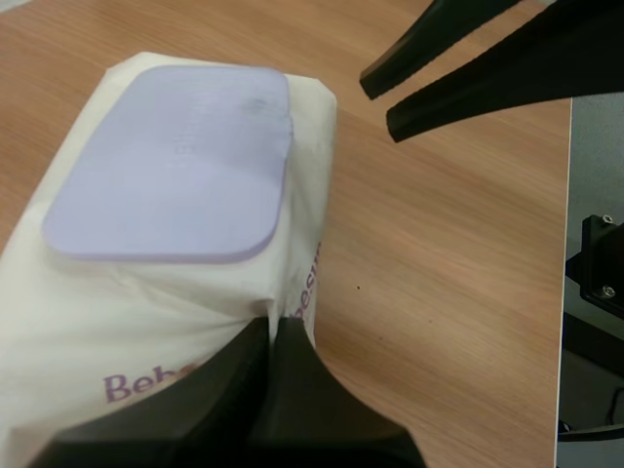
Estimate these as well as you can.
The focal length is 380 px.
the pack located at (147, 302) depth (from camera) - 10.9 cm
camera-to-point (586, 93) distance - 10.0 cm
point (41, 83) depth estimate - 25.0 cm
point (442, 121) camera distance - 11.7 cm
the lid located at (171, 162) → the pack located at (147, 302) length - 4.7 cm
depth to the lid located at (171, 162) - 12.6 cm
